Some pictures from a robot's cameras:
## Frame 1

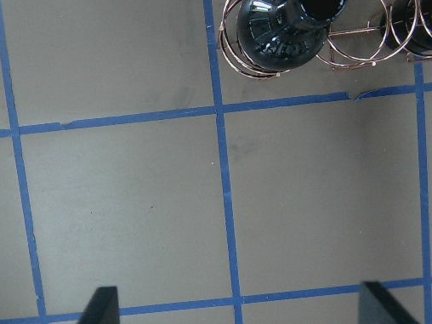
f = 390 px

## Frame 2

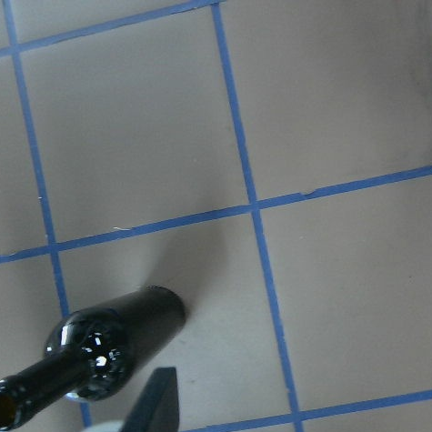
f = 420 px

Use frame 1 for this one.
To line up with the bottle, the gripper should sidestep right.
